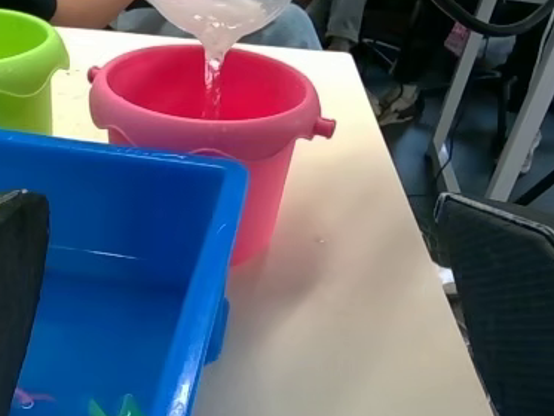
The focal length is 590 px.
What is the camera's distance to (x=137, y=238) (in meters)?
0.26

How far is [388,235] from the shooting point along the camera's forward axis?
0.36 meters

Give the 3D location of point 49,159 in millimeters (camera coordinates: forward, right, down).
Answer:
(244, -99, -21)

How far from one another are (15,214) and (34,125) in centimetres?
25.7

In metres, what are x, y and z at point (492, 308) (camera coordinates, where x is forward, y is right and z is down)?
(0.085, 0.030, 0.014)

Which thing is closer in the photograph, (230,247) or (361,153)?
(230,247)

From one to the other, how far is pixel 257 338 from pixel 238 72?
0.15 m

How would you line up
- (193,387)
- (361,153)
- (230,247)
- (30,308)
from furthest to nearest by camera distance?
(361,153), (230,247), (193,387), (30,308)

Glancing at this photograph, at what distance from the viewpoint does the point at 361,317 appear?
295 mm

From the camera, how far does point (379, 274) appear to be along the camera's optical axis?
0.33 metres

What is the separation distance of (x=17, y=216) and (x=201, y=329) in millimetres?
95

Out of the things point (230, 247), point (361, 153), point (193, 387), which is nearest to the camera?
point (193, 387)

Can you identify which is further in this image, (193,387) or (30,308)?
(193,387)

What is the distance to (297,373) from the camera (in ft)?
0.83

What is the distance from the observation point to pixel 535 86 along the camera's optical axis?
4.050 feet

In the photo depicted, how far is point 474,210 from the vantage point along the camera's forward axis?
9.0cm

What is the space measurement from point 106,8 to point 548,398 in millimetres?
957

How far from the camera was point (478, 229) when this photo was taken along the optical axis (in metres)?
0.09

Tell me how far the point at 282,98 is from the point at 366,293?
0.369 ft

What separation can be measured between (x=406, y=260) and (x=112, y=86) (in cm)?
18.9

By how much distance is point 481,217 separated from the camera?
0.09 meters

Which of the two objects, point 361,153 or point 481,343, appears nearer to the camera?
point 481,343

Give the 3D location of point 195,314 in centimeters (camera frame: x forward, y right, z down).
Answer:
(16.9, -2.4, 3.1)
